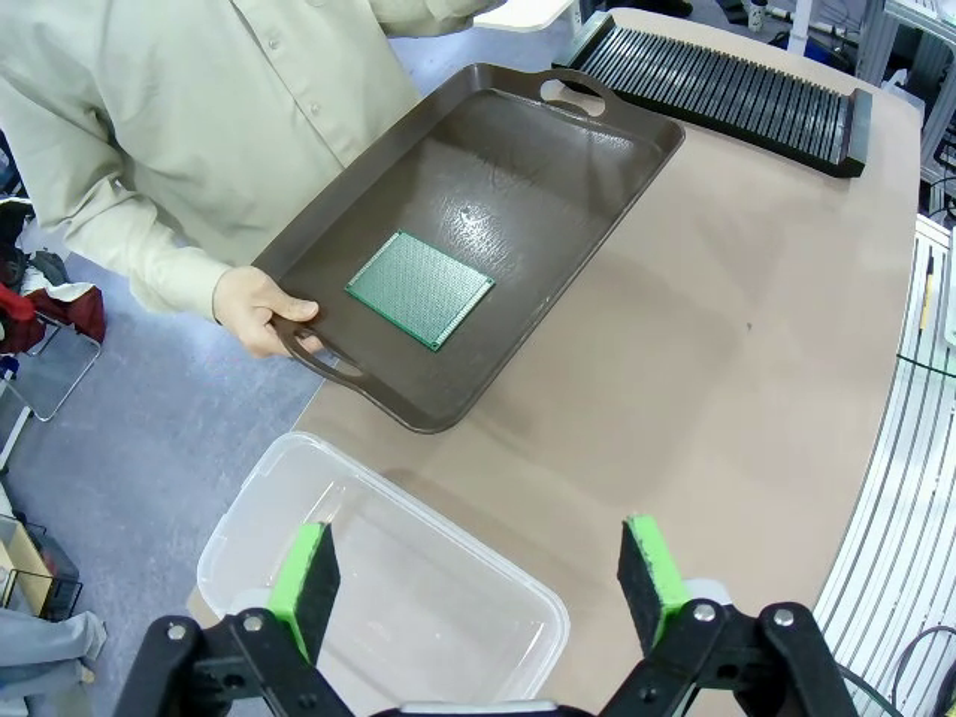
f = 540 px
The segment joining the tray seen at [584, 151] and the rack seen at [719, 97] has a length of 34.0 cm.
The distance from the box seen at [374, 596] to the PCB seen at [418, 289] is 31.4 cm.
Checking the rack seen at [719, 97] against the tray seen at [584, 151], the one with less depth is the tray.
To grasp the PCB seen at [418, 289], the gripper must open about 7.8 cm.
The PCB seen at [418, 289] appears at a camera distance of 47.1 cm.
